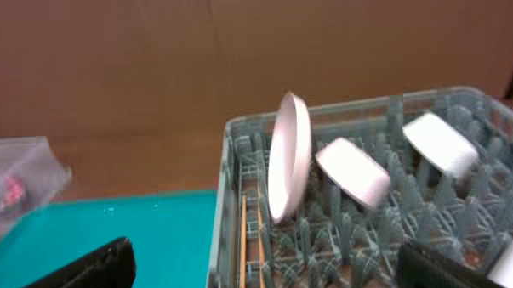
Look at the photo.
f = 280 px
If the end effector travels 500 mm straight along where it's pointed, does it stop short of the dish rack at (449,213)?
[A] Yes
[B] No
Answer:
[B] No
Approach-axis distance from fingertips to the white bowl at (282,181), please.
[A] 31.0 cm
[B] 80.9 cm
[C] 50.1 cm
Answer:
[A] 31.0 cm
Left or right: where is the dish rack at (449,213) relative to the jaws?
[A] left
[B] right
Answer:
[B] right
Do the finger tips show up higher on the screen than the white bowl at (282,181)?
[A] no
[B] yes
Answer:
[A] no
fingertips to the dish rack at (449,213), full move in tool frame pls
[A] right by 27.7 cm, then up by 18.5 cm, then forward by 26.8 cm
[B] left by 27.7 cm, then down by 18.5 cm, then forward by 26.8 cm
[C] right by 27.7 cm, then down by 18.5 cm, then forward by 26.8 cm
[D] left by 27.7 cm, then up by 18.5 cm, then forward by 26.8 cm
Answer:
[C] right by 27.7 cm, then down by 18.5 cm, then forward by 26.8 cm
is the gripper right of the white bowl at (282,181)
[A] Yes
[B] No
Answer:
[B] No
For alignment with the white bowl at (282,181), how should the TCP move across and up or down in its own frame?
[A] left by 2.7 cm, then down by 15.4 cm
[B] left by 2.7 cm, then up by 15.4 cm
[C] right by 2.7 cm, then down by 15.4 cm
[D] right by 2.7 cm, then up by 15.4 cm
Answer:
[C] right by 2.7 cm, then down by 15.4 cm
